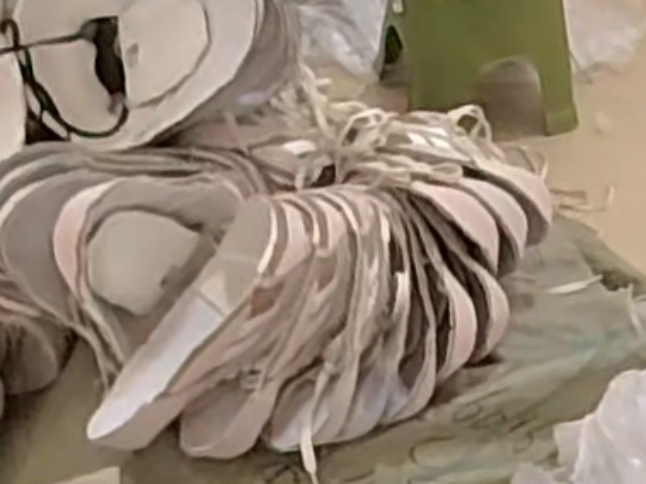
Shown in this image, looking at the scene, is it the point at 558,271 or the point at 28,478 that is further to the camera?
the point at 558,271

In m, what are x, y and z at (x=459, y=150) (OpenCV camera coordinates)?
(0.127, -0.085, 0.990)

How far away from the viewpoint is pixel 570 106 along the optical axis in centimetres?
159.5

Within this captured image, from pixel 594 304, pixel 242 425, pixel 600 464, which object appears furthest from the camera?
pixel 594 304

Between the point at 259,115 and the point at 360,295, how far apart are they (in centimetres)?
30.5

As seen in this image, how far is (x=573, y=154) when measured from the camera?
1525 millimetres

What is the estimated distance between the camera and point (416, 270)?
0.87 m

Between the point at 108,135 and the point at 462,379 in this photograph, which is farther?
the point at 108,135

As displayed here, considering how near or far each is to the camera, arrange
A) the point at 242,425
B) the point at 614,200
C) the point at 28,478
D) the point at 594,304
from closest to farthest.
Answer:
the point at 242,425, the point at 28,478, the point at 594,304, the point at 614,200

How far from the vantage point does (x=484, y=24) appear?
58.45 inches

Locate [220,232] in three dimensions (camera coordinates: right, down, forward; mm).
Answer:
(-87, -8, 954)

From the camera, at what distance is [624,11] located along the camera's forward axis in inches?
73.95

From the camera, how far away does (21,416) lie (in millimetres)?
1018

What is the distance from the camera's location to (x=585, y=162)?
1.50 metres

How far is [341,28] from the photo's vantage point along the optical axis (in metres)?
1.80

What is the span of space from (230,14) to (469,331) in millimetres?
328

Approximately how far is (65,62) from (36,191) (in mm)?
269

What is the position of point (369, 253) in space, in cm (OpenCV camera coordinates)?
(3.7, 0.9, 84.3)

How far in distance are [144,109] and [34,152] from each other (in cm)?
14.2

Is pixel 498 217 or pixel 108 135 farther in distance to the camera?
pixel 108 135

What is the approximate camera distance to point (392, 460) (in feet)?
2.77

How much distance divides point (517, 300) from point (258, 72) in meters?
0.31

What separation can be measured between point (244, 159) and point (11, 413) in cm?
31.6
